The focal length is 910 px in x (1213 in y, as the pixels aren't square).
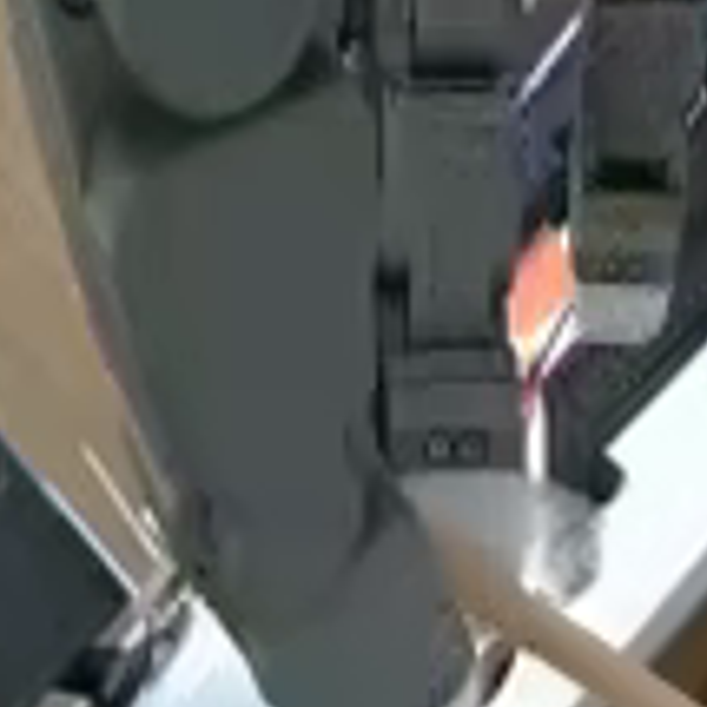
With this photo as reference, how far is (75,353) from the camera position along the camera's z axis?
283.7 centimetres

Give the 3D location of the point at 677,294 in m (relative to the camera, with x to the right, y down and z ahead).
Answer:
(0.284, -0.039, 0.772)

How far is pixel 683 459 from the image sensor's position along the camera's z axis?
25.31 inches

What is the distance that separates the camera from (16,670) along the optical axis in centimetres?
102.1

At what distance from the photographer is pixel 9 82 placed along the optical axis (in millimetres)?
2685

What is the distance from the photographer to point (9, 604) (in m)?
0.985

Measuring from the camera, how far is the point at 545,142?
35.78 inches

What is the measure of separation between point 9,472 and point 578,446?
1.793ft

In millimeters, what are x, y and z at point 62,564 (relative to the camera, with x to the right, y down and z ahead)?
(-288, 158, 944)

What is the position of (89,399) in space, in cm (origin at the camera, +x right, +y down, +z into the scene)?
(-80.0, 10.2, 286.3)

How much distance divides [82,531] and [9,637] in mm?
150

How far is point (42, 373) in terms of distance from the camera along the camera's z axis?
2863 mm

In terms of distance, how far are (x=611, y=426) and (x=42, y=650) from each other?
62.1cm

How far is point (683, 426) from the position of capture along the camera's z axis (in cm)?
66.9

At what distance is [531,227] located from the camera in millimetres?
931

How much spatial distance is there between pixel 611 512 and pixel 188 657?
483 millimetres
